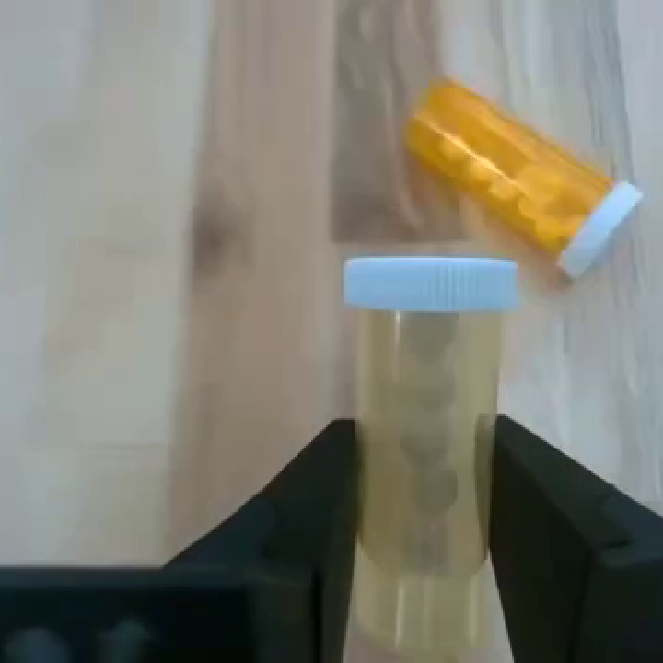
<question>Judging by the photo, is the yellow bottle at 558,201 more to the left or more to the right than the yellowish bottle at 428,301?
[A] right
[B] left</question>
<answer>[A] right</answer>
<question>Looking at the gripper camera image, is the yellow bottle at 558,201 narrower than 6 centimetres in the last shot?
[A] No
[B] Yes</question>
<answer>[B] Yes</answer>
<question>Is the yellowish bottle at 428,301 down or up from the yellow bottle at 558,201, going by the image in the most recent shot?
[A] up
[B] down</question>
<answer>[B] down</answer>
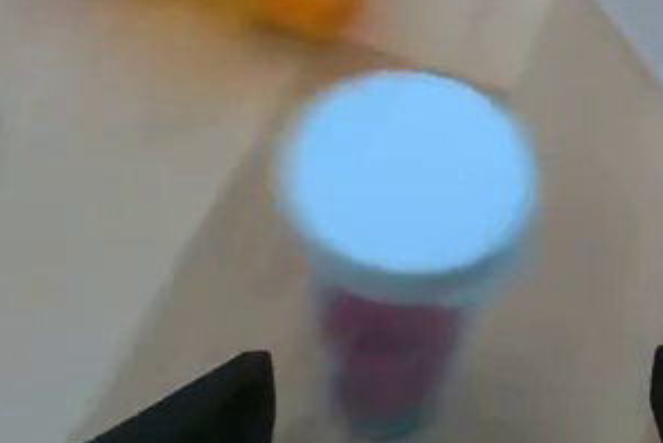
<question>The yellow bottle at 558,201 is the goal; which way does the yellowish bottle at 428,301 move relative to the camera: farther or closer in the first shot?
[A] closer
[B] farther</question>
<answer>[B] farther</answer>
